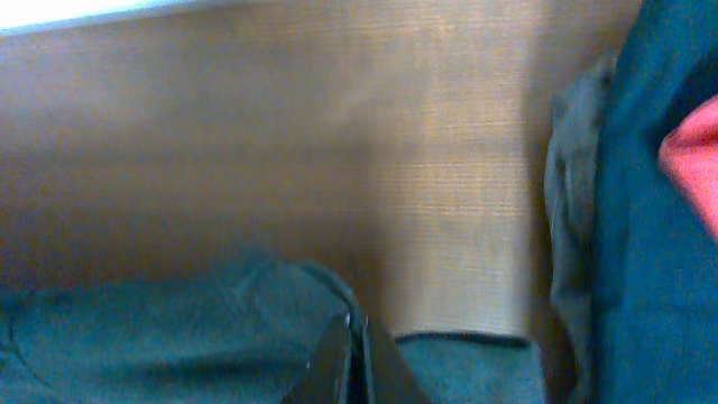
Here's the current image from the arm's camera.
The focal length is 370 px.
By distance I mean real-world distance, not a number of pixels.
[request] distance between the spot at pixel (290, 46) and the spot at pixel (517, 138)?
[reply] About 15.4 centimetres
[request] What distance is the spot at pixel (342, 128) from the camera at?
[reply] About 22.9 centimetres
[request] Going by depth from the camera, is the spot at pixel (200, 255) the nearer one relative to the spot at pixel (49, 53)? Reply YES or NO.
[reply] YES
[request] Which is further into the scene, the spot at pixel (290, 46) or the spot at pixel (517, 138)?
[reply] The spot at pixel (290, 46)
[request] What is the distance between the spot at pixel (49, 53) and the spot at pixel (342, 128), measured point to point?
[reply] About 25.8 centimetres
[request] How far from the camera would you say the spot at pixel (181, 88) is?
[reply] About 25.9 centimetres
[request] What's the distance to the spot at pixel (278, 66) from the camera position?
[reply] About 24.1 centimetres
